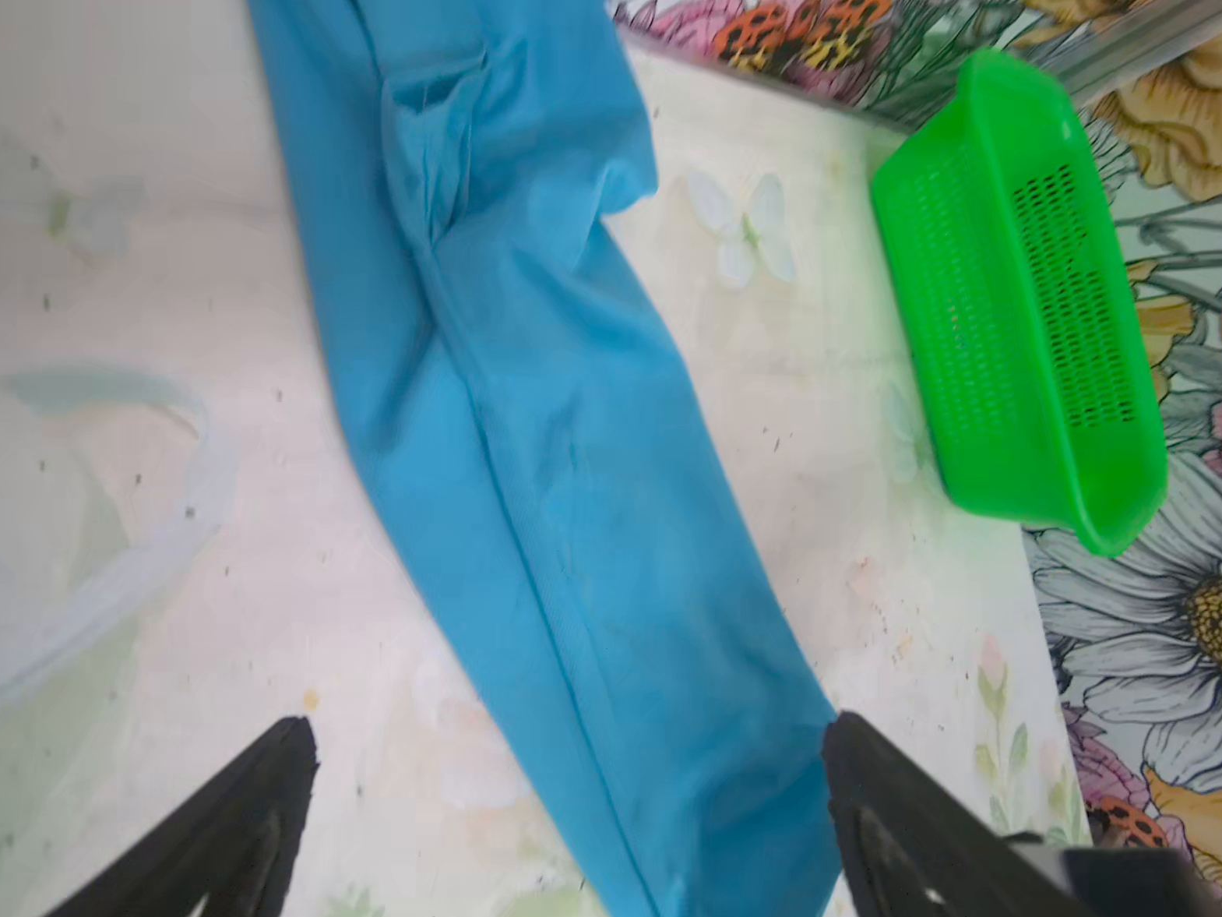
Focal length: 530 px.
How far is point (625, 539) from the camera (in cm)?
28.4
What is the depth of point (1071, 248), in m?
0.520
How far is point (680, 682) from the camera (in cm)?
28.9
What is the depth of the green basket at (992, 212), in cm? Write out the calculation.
Actual size ≈ 31.6 cm
Edge pixels: (960, 76), (1072, 528)
Size in pixels = sqrt((1072 - 960)^2 + (528 - 76)^2) = 466 px
Depth = focal length * actual size / size in pixels = 530 * 31.6 / 466 = 35.9 cm
